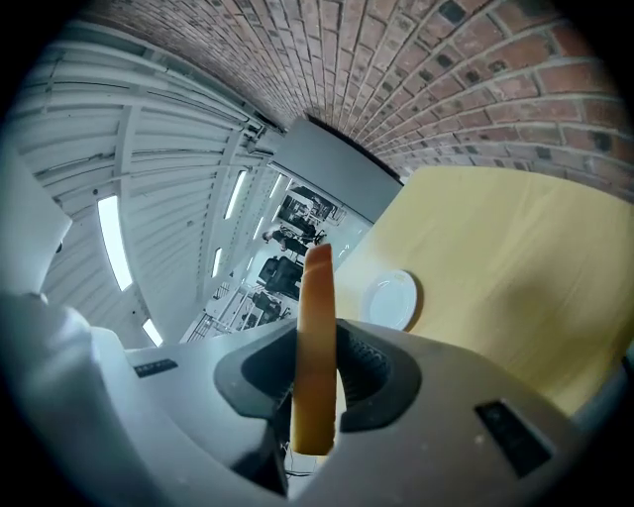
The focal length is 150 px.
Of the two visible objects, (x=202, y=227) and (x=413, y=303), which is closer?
(x=413, y=303)

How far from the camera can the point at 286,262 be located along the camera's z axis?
2094 mm

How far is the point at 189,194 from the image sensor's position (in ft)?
7.11

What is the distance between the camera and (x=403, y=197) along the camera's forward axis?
44.9 centimetres

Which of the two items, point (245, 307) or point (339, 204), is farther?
point (245, 307)

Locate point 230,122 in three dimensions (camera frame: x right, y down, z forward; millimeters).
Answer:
(-1245, -1833, 1561)

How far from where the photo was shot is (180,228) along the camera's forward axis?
237.8cm

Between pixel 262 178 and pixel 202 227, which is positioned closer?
pixel 202 227

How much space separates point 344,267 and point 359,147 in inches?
52.03

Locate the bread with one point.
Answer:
[317,326]

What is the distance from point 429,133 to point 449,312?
71.5cm

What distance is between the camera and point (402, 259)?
326 mm

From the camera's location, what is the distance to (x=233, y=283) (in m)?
5.33

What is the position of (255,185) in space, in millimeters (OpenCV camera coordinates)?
(-2062, -2145, 4510)

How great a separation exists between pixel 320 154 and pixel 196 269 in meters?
4.68

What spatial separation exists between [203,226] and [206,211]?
1.410 ft

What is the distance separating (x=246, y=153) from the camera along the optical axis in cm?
311.7

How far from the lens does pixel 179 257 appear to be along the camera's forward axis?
274.4 cm
